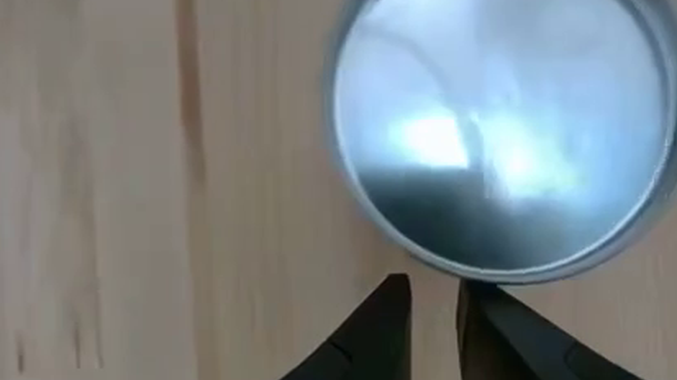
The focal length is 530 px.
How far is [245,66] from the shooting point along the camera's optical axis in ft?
0.66

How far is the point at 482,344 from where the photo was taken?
82 mm

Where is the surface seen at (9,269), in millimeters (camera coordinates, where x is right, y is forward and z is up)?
(-150, 255, -37)

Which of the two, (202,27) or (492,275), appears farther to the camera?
(202,27)

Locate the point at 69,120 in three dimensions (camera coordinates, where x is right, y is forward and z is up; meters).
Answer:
(-0.123, 0.257, 0.032)

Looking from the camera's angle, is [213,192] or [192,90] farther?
[192,90]

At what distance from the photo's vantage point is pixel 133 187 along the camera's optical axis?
0.25 metres

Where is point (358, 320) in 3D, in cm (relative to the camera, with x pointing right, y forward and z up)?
(0.3, 8.2, -2.0)

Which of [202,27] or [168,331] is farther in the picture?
[168,331]

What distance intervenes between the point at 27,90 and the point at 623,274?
26.9 centimetres

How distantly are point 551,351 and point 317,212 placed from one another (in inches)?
5.20

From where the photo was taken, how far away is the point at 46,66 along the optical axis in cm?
26.0

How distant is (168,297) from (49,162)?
0.08 m

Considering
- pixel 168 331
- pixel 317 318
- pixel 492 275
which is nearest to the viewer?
pixel 492 275

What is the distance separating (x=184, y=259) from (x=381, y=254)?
0.10 meters

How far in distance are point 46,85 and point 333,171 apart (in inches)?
6.01

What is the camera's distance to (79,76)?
0.846 ft

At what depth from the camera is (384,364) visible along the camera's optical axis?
0.222ft

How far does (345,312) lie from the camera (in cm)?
19.2

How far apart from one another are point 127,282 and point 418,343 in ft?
0.46

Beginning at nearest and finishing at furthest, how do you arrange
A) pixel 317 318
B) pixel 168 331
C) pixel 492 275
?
pixel 492 275 < pixel 317 318 < pixel 168 331

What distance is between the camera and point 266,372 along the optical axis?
19.4 centimetres

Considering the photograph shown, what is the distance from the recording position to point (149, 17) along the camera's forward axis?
25.6 cm
